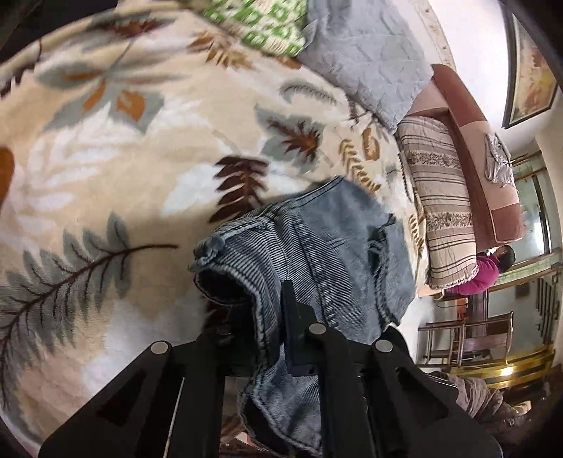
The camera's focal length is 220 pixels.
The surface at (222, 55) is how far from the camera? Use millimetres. about 238 mm
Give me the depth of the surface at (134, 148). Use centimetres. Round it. about 15 cm
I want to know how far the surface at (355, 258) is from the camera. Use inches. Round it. about 11 in
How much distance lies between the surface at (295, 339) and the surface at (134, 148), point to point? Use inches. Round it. about 7 in
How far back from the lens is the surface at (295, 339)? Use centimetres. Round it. about 8 cm
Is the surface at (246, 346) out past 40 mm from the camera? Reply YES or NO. YES
